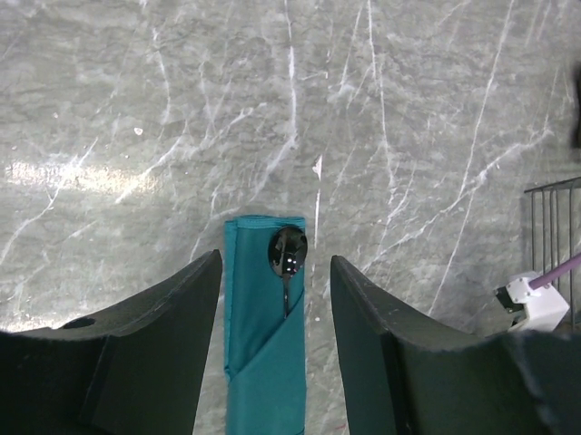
Operator: How far does point (327,101) lie from the point of view of this shot? Measure in centimetres. Digits only.
Robot: 37.7
Operator: what depth is point (426,194) at
Measure in centimetres. Digits only.
Robot: 42.7
Operator: Distance between point (328,306) and point (311,395) please
Measure in centimetres. Digits only.
Robot: 9.8
Operator: distance camera point (328,306)
Measure in centimetres. Digits only.
Robot: 38.6
Operator: Camera-to-point (64,265) range? Measure in centimetres. Digits only.
Robot: 29.9
Operator: From the camera, how far is point (311,395)? Measure in centimetres. Digits only.
Robot: 38.4
Operator: Please give distance of point (327,101) from point (426,194). Measure in centimetres. Digits only.
Robot: 16.5
Operator: dist point (294,391) to point (310,18)? Measure in centimetres. Digits only.
Robot: 38.2
